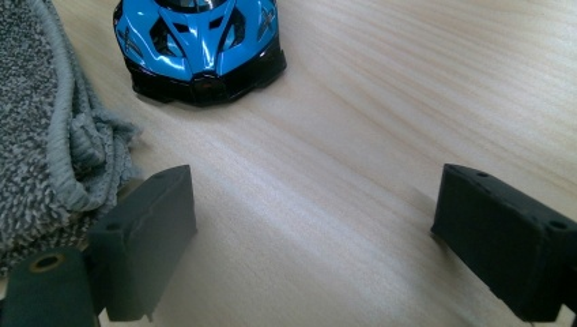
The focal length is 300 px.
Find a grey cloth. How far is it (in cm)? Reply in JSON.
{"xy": [67, 168], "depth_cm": 8.1}
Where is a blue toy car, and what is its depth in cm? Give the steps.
Position in the image: (203, 52)
Endpoints: (123, 52), (282, 52)
Size in pixels = 282 − 123 = 159 px
Actual size ≈ 6.3 cm
Distance from the camera = focal length × actual size / size in pixels = 300 × 6.3 / 159 = 11.9 cm
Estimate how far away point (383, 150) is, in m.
0.116
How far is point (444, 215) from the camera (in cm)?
8.3
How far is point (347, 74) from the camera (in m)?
0.135
